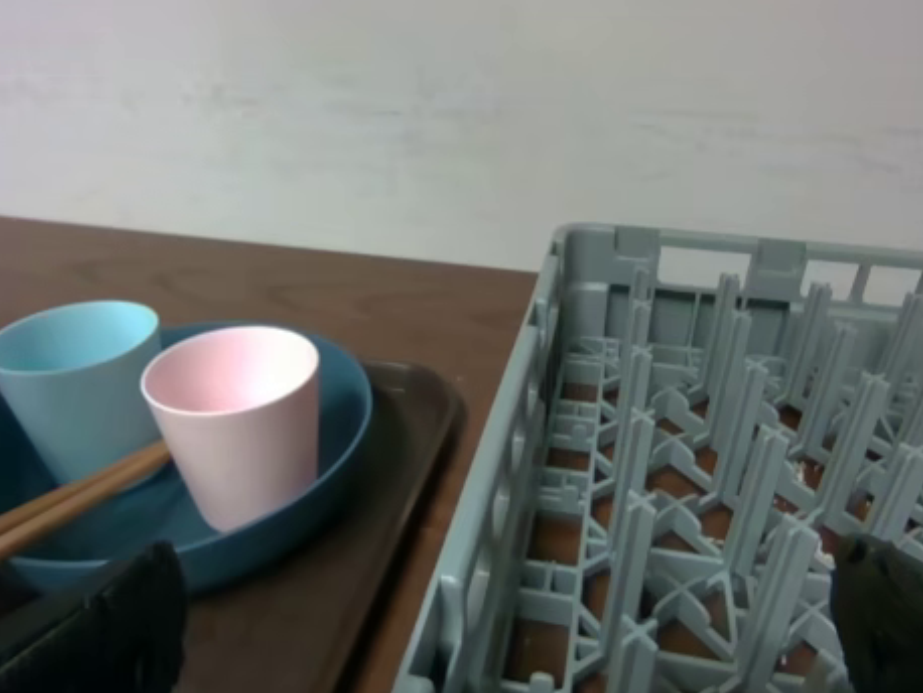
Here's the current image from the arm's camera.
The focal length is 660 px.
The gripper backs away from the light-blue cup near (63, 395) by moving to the right.
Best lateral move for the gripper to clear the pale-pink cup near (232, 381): right.
